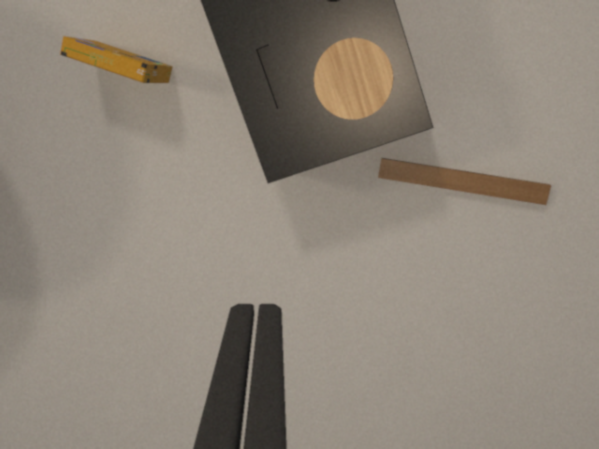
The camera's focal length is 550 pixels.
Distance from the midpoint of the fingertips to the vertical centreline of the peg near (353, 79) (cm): 5.0
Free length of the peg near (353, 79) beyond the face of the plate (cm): 1.4
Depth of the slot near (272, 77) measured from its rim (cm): 0.4
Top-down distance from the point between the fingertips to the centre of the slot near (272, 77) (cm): 6.4
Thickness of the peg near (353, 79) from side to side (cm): 3.8
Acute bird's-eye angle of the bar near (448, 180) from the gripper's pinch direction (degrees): 8
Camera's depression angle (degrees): 73
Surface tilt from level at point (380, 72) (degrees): 0
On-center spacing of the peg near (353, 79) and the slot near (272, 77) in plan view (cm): 4.3
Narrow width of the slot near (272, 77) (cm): 0.7
